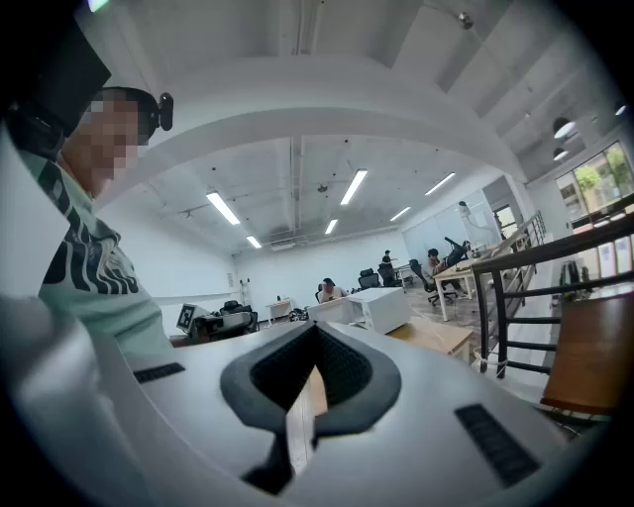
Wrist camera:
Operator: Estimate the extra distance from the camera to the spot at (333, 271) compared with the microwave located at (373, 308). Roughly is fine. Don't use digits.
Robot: five hundred sixteen centimetres
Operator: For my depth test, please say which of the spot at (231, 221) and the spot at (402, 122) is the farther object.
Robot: the spot at (231, 221)
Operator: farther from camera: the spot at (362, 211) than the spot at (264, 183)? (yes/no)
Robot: yes
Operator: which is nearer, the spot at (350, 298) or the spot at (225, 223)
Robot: the spot at (350, 298)
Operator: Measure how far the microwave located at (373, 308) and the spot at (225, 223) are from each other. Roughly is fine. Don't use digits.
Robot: four hundred forty-five centimetres
